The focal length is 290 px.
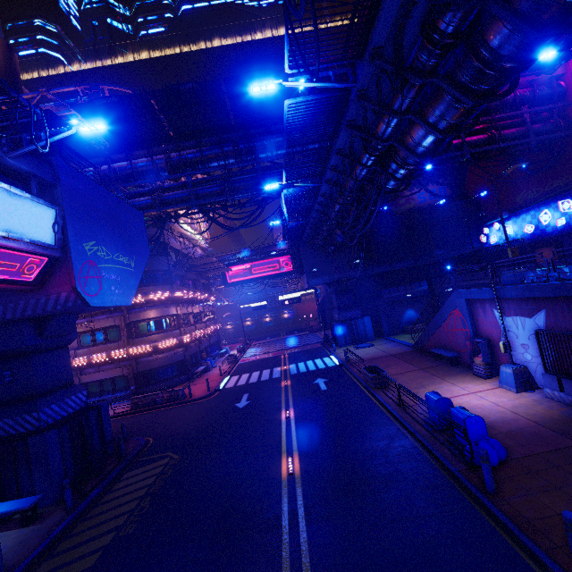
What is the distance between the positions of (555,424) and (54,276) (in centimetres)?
1914

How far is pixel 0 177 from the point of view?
941 centimetres

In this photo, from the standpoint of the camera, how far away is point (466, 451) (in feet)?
29.2

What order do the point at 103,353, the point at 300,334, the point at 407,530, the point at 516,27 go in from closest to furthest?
1. the point at 516,27
2. the point at 407,530
3. the point at 103,353
4. the point at 300,334

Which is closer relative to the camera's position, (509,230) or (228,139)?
(228,139)

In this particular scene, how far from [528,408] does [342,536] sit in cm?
909

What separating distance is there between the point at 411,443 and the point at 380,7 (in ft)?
43.8

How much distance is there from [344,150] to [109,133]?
52.0 ft

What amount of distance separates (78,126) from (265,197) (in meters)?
13.4

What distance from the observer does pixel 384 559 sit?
647 centimetres

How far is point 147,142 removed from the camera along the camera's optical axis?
19984 millimetres

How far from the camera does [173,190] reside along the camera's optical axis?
70.3ft

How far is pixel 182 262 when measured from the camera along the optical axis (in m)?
32.0

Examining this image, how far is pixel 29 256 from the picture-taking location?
9992mm

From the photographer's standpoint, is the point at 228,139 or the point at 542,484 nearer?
the point at 542,484

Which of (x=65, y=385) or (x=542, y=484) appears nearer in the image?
(x=542, y=484)

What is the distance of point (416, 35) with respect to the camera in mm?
7578

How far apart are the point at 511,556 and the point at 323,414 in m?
9.53

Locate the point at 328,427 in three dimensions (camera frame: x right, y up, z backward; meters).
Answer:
(1.99, -6.64, -13.40)

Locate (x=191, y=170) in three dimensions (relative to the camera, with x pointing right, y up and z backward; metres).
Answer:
(-6.93, 8.50, -21.02)

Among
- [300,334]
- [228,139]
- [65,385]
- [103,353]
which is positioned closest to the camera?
[65,385]

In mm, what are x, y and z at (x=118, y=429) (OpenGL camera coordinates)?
(-11234, -9616, -19172)

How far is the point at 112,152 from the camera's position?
66.2 ft
